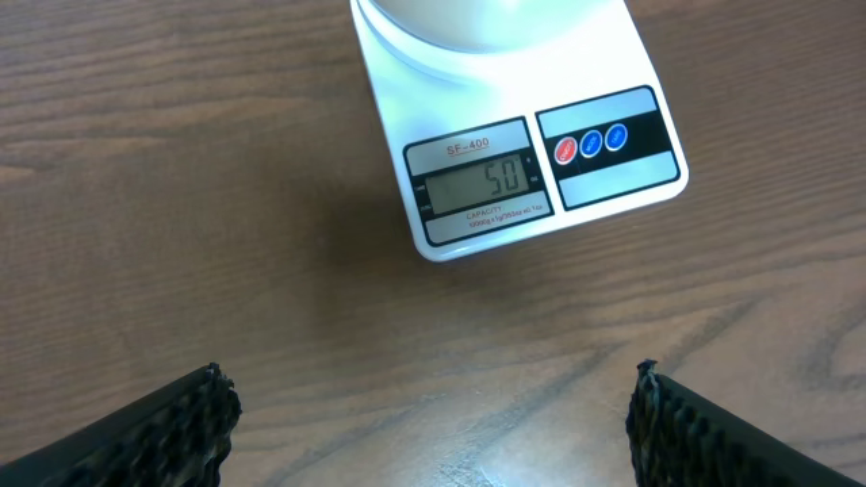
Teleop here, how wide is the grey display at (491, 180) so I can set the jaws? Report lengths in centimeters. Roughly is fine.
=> Approximately 2 cm.
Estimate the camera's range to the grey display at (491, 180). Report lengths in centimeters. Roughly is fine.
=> Approximately 23 cm.
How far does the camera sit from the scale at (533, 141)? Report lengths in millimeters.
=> Approximately 230 mm.
